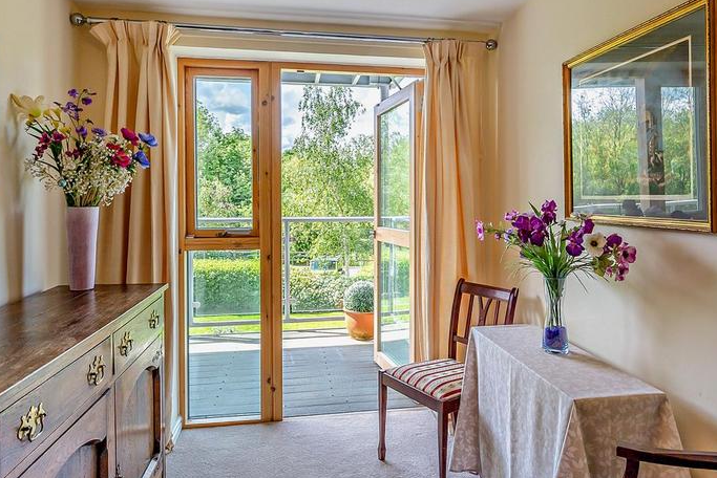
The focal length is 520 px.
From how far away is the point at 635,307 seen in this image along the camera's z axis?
6.06 ft

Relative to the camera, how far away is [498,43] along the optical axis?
3039mm

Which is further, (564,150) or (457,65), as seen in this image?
(457,65)

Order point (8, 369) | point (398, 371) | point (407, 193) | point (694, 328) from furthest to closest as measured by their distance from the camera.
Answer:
point (407, 193)
point (398, 371)
point (694, 328)
point (8, 369)

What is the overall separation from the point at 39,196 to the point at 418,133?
6.76ft

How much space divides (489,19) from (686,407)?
7.48 ft

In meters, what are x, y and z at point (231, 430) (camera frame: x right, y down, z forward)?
(-0.73, 1.12, 3.24)

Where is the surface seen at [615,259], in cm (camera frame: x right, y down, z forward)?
(91, 7, 175)

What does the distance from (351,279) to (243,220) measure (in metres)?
2.11

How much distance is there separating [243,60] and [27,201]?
4.57ft

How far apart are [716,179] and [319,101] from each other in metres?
4.22

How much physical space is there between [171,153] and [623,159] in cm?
225

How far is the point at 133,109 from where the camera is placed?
2.90m

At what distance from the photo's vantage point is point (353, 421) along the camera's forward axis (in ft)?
10.8

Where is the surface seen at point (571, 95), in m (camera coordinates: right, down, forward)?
(0.95, -0.64, 2.19)

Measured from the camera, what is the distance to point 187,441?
3.11m

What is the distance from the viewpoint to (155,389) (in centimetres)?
245

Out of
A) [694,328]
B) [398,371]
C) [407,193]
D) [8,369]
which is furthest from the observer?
[407,193]

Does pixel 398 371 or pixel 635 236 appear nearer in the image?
pixel 635 236

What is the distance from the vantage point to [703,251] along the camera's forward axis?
1.51m

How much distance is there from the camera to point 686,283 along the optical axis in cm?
159

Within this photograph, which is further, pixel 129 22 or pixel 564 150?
pixel 129 22

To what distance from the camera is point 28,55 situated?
2.35 m
